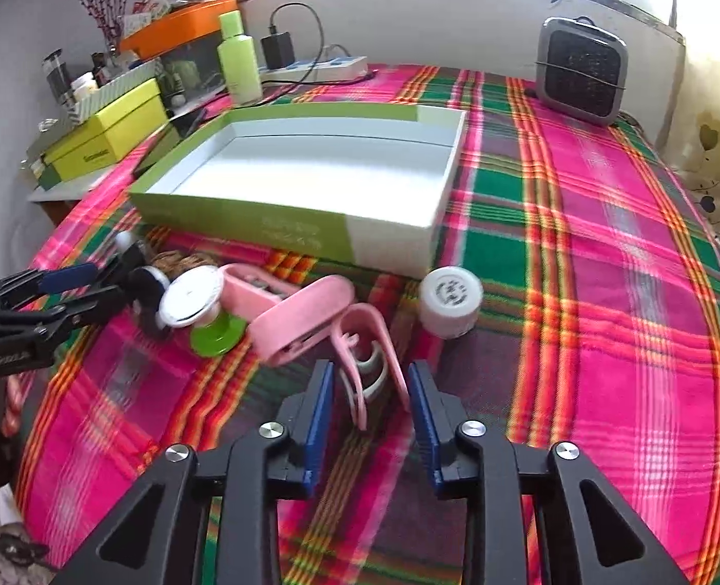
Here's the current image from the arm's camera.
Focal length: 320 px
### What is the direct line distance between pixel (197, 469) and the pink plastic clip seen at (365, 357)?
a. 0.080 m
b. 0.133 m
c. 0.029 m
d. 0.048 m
a

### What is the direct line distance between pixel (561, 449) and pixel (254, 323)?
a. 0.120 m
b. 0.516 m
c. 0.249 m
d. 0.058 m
a

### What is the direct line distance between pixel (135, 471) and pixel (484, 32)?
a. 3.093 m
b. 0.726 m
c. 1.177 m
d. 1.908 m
b

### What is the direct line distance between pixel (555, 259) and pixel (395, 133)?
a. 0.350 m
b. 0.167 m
b

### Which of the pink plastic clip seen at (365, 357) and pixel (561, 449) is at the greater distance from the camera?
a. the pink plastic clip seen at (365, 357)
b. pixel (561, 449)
a

